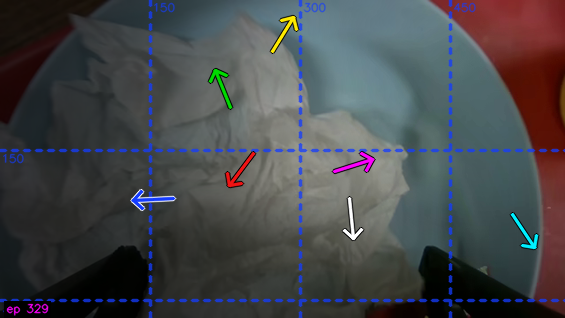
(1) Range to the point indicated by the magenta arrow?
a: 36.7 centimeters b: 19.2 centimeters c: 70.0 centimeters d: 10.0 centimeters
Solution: d
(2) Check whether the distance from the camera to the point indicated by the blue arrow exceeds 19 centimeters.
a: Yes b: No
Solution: b
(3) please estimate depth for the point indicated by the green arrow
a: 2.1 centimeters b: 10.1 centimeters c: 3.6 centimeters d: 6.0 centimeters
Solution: b
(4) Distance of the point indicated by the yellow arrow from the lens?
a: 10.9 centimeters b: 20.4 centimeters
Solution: a
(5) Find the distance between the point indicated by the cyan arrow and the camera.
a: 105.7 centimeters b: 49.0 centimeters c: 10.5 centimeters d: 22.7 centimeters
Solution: c
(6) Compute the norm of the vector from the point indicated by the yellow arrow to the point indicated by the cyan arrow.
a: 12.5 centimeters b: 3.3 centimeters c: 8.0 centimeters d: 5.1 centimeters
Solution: a
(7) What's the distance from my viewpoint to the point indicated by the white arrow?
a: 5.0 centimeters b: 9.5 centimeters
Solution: b
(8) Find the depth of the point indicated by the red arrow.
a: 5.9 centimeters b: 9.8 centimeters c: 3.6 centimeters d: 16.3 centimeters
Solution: b
